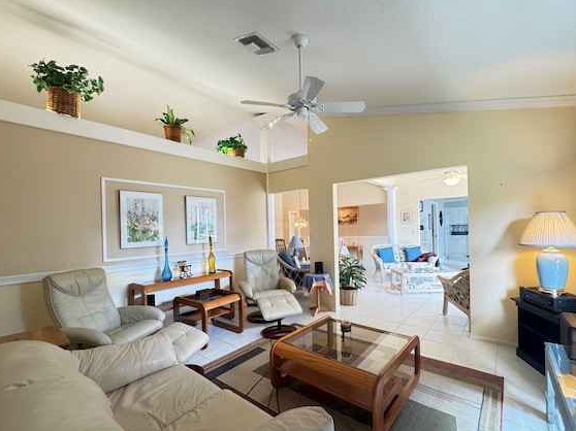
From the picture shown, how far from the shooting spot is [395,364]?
1.76 metres

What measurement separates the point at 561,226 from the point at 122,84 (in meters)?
5.49

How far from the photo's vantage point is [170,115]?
12.8 feet

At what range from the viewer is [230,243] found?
15.0 feet

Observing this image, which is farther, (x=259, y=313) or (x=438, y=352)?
(x=259, y=313)

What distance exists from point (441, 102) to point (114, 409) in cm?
411

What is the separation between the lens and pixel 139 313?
2.75m

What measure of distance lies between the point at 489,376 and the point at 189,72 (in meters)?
4.54

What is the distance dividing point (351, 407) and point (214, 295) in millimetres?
2328

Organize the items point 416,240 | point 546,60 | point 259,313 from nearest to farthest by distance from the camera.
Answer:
1. point 546,60
2. point 259,313
3. point 416,240

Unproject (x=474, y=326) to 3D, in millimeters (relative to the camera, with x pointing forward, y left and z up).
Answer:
(2872, -2225, -1330)

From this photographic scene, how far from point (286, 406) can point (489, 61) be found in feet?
10.9

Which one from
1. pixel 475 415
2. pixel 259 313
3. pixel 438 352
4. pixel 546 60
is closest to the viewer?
pixel 475 415

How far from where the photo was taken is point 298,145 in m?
6.49

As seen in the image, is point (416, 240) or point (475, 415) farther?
point (416, 240)

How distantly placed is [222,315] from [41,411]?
111 inches

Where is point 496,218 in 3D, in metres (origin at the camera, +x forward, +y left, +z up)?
(2.80, -2.38, -0.04)

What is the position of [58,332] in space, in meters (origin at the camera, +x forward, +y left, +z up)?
(2.11, 1.83, -0.95)

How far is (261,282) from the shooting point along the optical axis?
12.9 feet

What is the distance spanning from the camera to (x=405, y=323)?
343cm

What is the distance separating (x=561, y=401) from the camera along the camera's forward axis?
131cm

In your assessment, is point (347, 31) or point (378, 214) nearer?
point (347, 31)

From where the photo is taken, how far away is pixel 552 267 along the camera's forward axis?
2.28 metres
